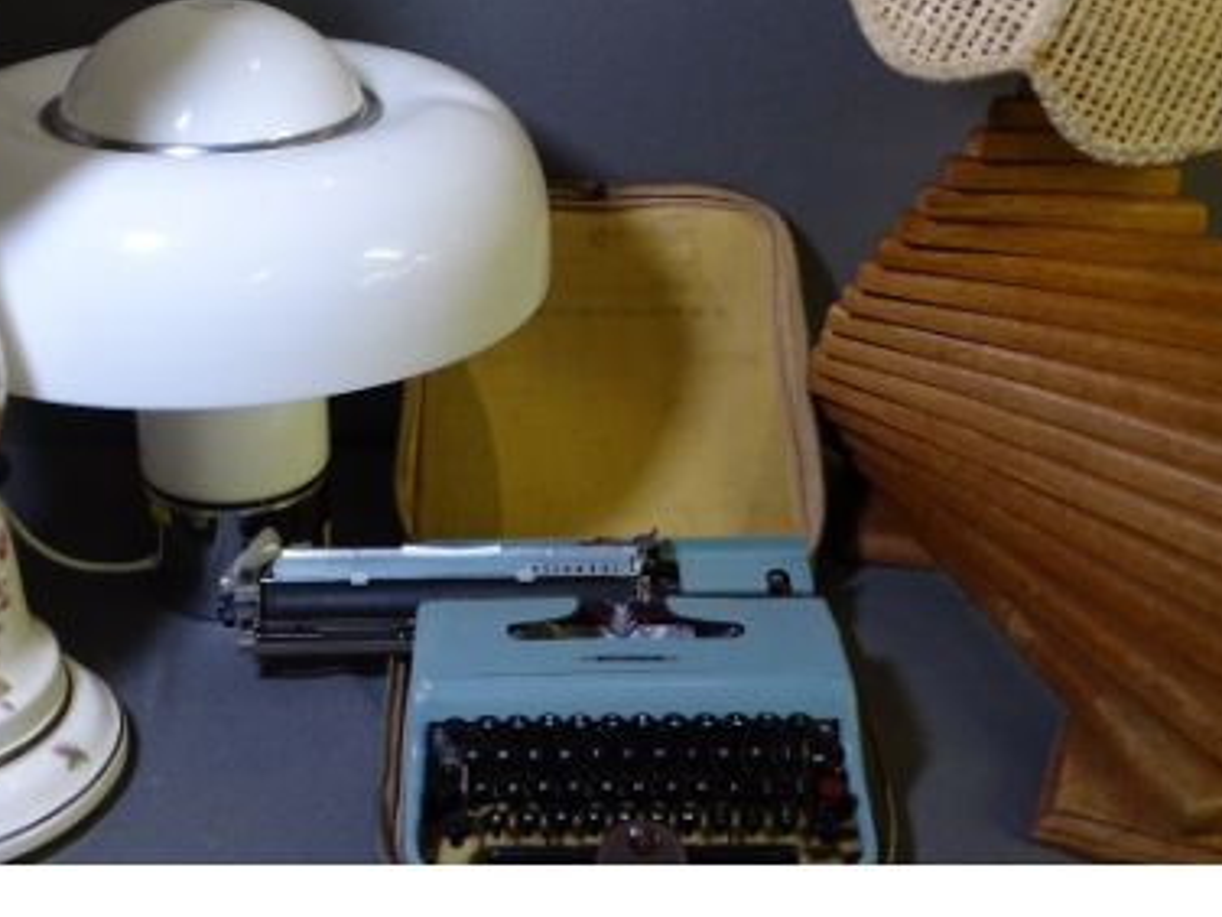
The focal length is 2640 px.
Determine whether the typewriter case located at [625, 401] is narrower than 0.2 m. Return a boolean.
false

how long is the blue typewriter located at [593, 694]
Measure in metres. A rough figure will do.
about 0.4 m

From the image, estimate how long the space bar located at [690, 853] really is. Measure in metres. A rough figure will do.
about 0.2 m

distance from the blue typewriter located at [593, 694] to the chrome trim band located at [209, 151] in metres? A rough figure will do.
about 0.4 m

